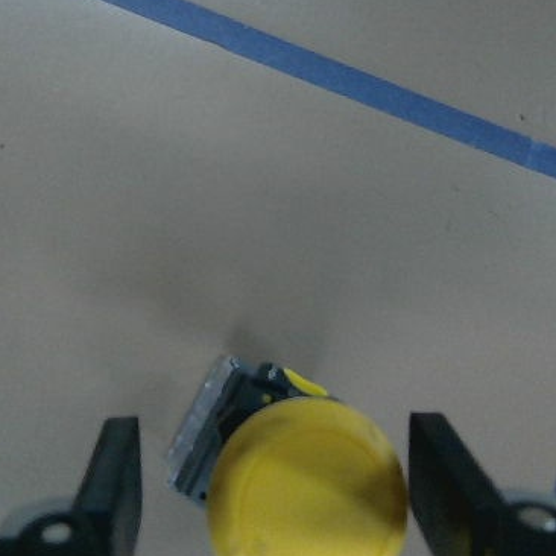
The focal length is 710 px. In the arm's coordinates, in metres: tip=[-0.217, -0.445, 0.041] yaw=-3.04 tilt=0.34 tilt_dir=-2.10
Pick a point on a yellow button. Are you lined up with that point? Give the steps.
Yellow button: pixel (306, 480)
Going straight down, the gripper lands at: (273, 455)
Offset right in the picture ≈ 0.002 m
Offset up in the picture ≈ -0.001 m
Picture right, in the arm's axes = (cos(yaw), sin(yaw)) = (cos(-3.04), sin(-3.04)) = (-0.995, -0.101)
Picture up, in the arm's axes = (-sin(yaw), cos(yaw)) = (0.101, -0.995)
Move = offset right × picture right + offset up × picture up = 0.002 × (-0.995, -0.101) + (-0.001) × (0.101, -0.995) = (-0.002, 0.001) m
New position = tip + move = (-0.217, -0.445) + (-0.002, 0.001) = (-0.219, -0.444) m
Distance to move = √((-0.002)² + 0.001²) = 0.002 m
Lined up (within 0.02 m)? 0.002 < 0.02, so yes
